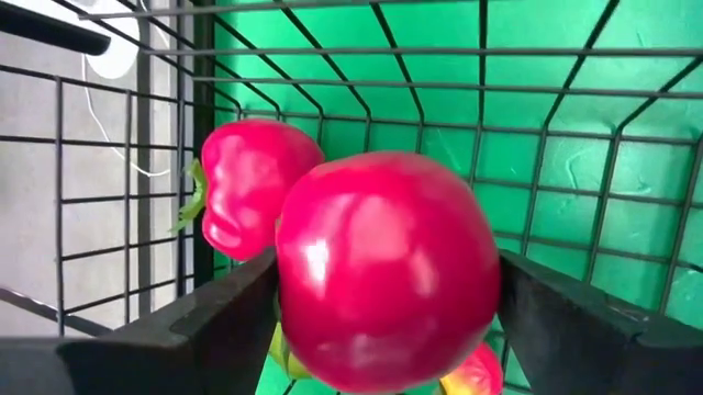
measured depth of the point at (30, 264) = 328 mm
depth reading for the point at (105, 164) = 268 mm
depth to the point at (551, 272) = 86 mm
